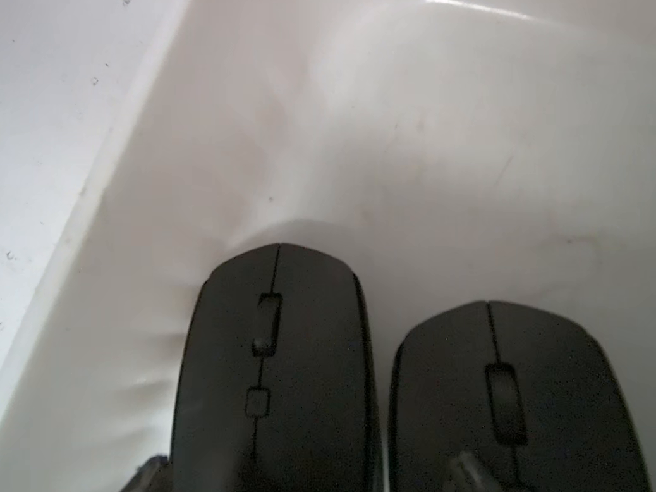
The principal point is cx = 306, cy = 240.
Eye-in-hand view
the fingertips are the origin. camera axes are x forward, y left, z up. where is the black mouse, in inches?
[0.7, 0.4, 0.5]

